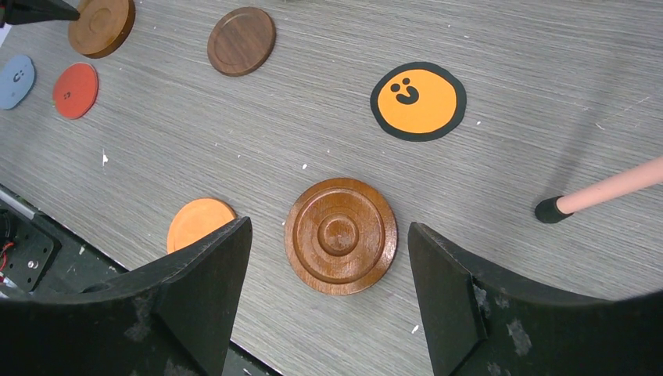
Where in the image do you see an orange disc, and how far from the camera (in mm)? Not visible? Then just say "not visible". (199, 221), 366 millimeters
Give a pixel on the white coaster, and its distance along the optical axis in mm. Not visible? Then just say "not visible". not visible
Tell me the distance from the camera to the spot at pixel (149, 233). 390 millimeters
